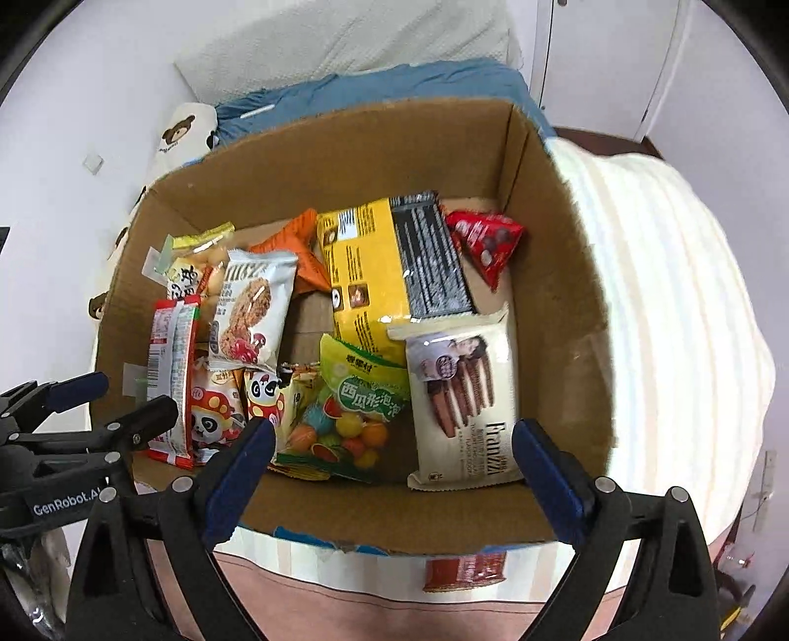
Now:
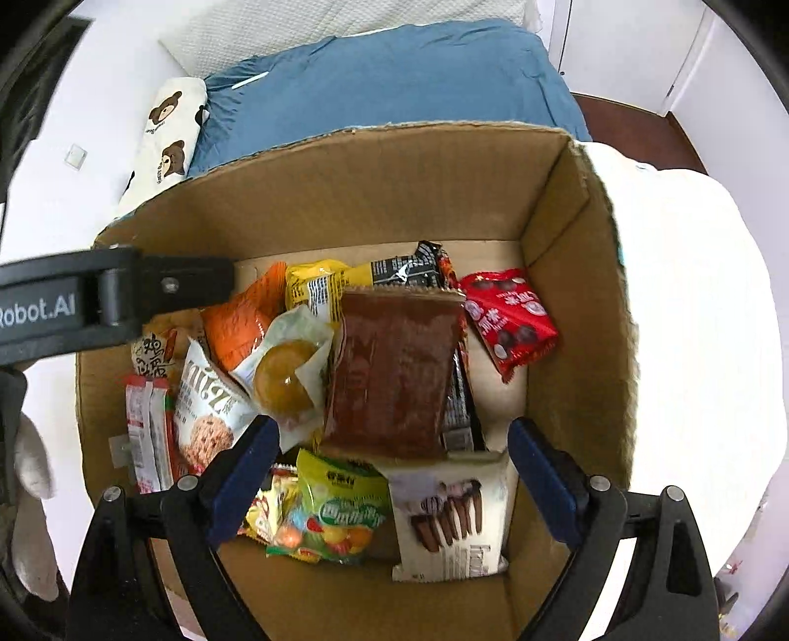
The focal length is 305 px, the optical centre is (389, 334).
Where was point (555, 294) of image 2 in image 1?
[521, 210]
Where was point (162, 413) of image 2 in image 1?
[190, 323]
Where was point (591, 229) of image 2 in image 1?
[533, 151]
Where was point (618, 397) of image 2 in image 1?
[571, 231]
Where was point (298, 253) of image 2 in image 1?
[326, 207]
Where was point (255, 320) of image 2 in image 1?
[292, 241]
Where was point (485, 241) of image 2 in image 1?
[471, 198]
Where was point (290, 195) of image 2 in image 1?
[334, 147]
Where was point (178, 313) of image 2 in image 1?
[217, 252]
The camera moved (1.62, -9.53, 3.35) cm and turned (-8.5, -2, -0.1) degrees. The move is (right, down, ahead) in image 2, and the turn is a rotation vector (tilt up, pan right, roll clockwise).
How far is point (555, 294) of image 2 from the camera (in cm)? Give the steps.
Match in image 1: (521, 210)
Lens distortion: too large to triangulate
Depth by eye ≈ 14.0 cm
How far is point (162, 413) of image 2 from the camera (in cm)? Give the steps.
Match in image 1: (190, 323)
Lens distortion: too large to triangulate
Depth by eye ≈ 16.9 cm
